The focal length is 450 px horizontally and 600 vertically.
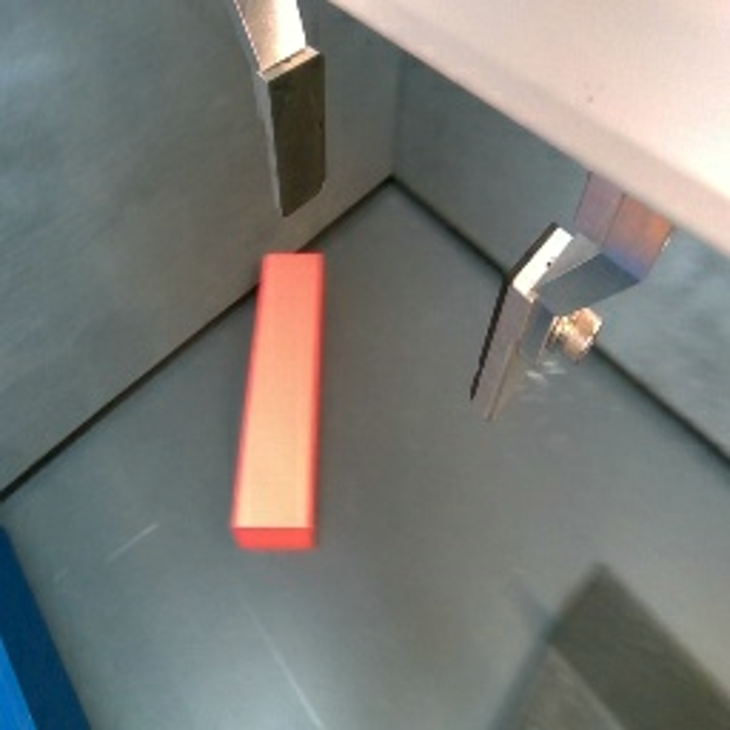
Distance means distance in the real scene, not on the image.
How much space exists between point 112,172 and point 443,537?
0.257 metres

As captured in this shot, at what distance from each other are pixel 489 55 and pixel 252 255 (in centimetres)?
27.0

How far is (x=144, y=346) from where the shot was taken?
28.8cm

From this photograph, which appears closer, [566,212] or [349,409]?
[349,409]

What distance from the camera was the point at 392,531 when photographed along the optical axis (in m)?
0.254

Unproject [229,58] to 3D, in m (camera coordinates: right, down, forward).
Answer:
(-0.087, -0.159, 0.303)

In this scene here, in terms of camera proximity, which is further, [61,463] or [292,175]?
[61,463]

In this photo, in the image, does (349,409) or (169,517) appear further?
(349,409)

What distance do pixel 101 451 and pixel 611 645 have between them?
0.290m

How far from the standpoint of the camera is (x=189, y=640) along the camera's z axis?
22.6 centimetres

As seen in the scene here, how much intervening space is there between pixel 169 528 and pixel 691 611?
28.7 centimetres

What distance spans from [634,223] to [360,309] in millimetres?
247

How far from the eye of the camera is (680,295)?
28.2 cm

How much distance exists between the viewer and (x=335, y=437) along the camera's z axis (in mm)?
280

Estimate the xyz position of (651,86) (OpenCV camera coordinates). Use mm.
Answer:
(38, -27, 57)

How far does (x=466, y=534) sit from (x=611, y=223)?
18.9 centimetres

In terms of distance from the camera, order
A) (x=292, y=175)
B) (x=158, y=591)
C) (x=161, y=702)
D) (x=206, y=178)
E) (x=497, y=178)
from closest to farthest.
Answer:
(x=292, y=175) → (x=161, y=702) → (x=158, y=591) → (x=206, y=178) → (x=497, y=178)

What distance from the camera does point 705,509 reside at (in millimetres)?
263

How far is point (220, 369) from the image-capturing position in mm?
301

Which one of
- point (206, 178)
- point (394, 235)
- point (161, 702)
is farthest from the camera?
point (394, 235)

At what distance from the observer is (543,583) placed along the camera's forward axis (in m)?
0.242

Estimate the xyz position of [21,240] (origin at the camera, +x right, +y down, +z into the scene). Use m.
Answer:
(-0.189, -0.054, 0.250)

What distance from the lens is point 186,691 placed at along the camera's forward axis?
21.6cm
